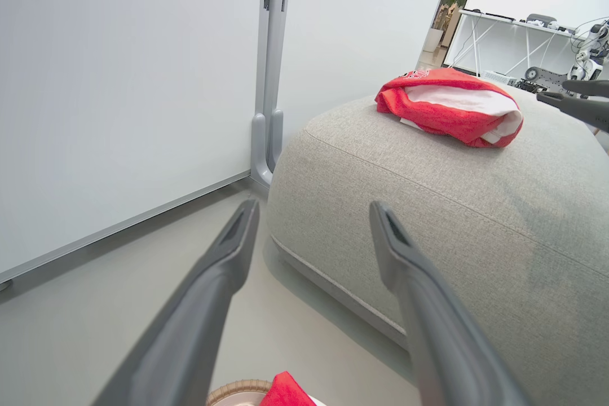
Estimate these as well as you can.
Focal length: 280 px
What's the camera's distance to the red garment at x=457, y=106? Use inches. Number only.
14.8
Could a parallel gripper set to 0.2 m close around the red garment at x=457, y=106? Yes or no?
yes
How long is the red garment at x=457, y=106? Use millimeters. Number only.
201
